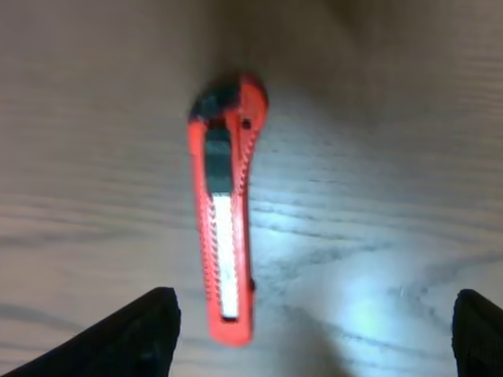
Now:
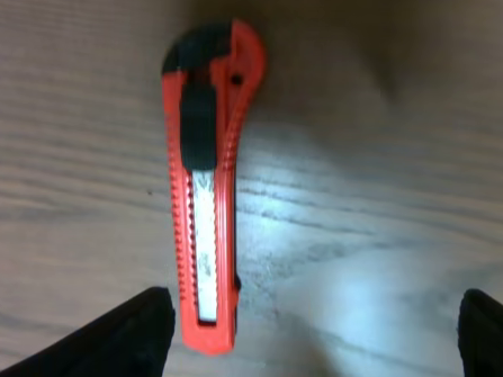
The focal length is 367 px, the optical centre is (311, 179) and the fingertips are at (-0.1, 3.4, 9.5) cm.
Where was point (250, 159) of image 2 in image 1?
[258, 184]
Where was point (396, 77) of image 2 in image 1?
[374, 113]
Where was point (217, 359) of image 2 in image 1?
[239, 350]
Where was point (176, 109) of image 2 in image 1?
[200, 149]
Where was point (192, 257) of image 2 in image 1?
[215, 265]
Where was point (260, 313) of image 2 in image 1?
[272, 309]
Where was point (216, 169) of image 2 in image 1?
[232, 193]
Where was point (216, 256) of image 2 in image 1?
[236, 263]
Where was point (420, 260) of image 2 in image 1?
[404, 259]
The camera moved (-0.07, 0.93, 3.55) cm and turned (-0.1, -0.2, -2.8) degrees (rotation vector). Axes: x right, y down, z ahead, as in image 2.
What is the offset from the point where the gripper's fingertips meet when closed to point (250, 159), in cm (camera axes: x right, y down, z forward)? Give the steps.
Match in image 1: (258, 184)
Lens distortion: small
Without the rotation = (258, 184) rotated by (0.1, 0.2, 2.8) degrees = (259, 181)
Parallax in y = 181 - 159 = 22 px
Pixels from centre = 181 - 179 = 2 px
Depth = (focal length * move down - pixels from centre * move ahead) / parallax = (367 * 0.93 - 2 * 3.55) / 22 = (341.31 - 7.1) / 22 = 334.21 / 22 = 15.2 cm
Right of the camera = (x - centre x) * depth / focal length = (250 - 311) * 15.2 / 367 = -2.5 cm
Down from the camera = (y - centre y) * depth / focal length = (159 - 179) * 15.2 / 367 = -0.8 cm
Offset = (right, down, depth) - fingertips = (-2.5, -0.8, 15.2) - (-0.1, 3.4, 9.5) = (-2.4, -4.2, 5.7) cm
Between the fingers? no
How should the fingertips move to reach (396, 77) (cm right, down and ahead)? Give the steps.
Match in image 1: (374, 113)
Lens distortion: small
Without the rotation = (374, 113) rotated by (0.1, 0.2, 2.8) degrees = (379, 115)
Parallax in y = 115 - 77 = 38 px
Pixels from centre = 115 - 179 = -64 px
Depth = (focal length * move down - pixels from centre * move ahead) / parallax = (367 * 0.93 - (-64) * 3.55) / 38 = (341.31 - (-227.2)) / 38 = 568.51 / 38 = 15.0 cm
Right of the camera = (x - centre x) * depth / focal length = (396 - 311) * 15.0 / 367 = 3.5 cm
Down from the camera = (y - centre y) * depth / focal length = (77 - 179) * 15.0 / 367 = -4.2 cm
Offset = (right, down, depth) - fingertips = (3.5, -4.2, 15.0) - (-0.1, 3.4, 9.5) = (3.6, -7.6, 5.5) cm
Between the fingers? no
